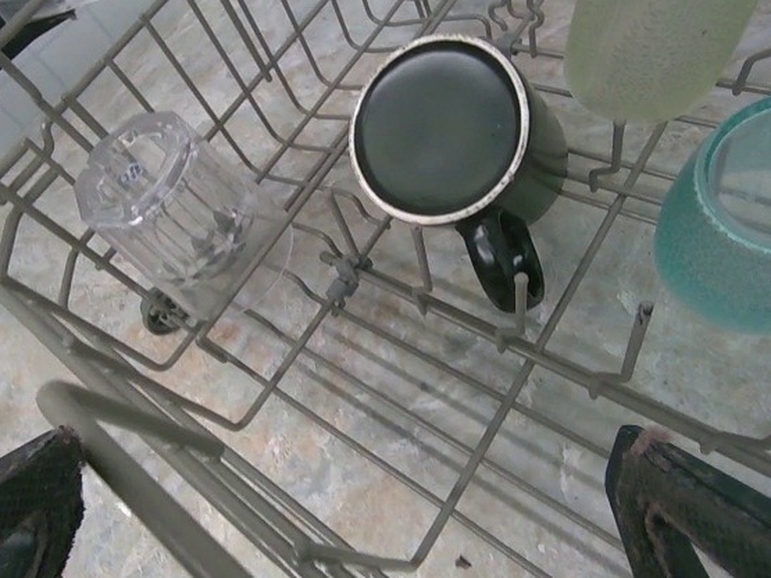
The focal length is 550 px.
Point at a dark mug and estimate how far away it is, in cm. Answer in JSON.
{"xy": [460, 147], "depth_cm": 22.4}
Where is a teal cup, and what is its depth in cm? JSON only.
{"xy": [713, 227], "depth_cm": 17.4}
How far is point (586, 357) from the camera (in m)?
0.277
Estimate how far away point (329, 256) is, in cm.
31.3
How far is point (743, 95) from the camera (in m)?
0.315
